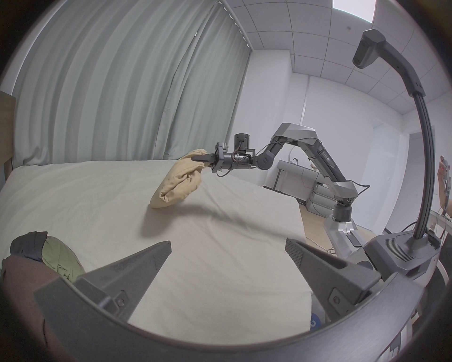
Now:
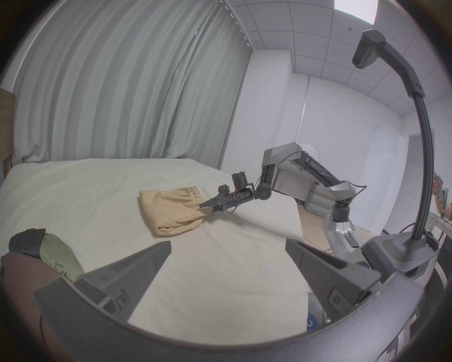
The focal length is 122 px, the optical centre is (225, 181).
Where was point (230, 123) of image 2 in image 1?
[231, 124]
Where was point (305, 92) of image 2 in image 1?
[305, 91]
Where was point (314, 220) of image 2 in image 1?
[316, 220]
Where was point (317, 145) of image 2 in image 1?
hidden
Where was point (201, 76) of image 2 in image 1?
[201, 77]
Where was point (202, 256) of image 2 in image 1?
[205, 258]
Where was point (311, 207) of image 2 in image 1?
[313, 207]
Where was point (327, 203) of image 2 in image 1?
[329, 203]
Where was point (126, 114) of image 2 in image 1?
[127, 116]
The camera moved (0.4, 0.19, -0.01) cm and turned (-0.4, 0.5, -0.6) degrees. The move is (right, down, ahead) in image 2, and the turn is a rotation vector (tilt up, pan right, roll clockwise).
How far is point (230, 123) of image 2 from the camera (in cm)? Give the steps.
Match in image 1: (231, 124)
Lens distortion: small
With the camera's turn undone = (231, 124) rotated by (0.4, -0.5, 0.6) degrees = (231, 123)
Shift in x = 231 - 230 = 1 px, too small to triangulate
Estimated depth ≈ 216.8 cm
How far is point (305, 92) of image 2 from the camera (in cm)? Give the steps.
Match in image 1: (305, 91)
Lens distortion: too large to triangulate
Estimated depth ≈ 203.5 cm
